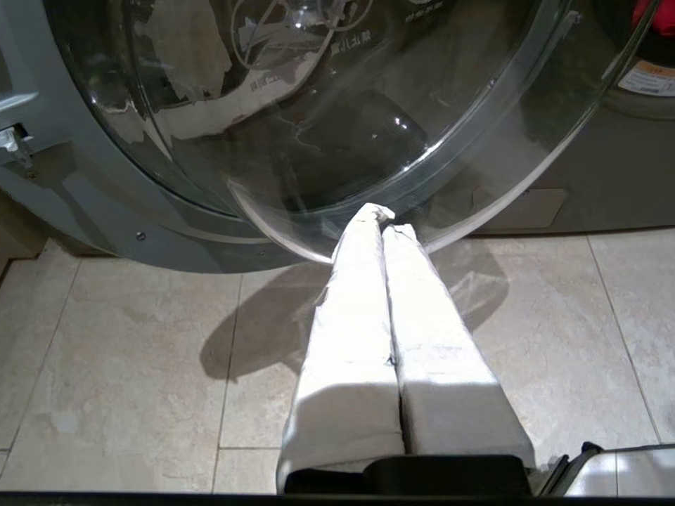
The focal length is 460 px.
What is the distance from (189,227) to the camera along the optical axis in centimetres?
38.2

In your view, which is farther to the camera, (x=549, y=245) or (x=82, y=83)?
(x=549, y=245)

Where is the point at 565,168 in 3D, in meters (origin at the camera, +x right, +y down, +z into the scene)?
(0.366, -0.136, 0.735)

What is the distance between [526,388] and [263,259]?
1.687ft

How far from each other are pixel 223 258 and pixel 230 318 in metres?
0.432

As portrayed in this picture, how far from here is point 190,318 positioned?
0.847 meters

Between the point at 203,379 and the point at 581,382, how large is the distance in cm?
62.6

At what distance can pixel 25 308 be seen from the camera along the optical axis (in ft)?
2.885

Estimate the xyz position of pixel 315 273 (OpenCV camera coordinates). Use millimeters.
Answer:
(-44, 40, 883)

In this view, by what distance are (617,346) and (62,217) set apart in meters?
0.822

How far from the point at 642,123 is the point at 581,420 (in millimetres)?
456

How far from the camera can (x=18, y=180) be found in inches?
11.19

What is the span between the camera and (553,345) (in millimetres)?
775

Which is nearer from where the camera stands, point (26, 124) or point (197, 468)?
point (26, 124)

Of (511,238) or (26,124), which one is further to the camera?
(511,238)

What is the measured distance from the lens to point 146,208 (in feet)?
1.141

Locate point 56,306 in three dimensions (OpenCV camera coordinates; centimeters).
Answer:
(-54.4, 10.4, 87.9)

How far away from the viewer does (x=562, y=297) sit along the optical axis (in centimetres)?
82.3

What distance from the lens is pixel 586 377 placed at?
741 mm

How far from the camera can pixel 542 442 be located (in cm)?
68.8

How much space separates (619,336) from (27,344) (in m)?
1.056
